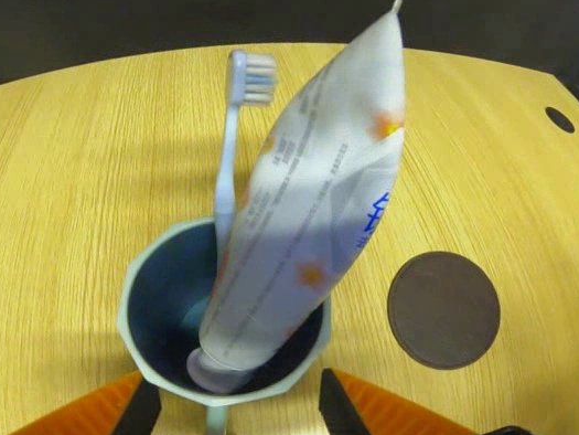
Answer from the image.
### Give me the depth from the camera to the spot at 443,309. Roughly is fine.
roughly 26 centimetres

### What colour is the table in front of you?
Light yellowish wood

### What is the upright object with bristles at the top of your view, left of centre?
A toothbrush

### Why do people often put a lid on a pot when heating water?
A lid keeps the heat in, so the water boils sooner.

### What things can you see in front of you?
I can see a dark cup holding a toothbrush and a white tube, and a dark round disc on a wooden table.

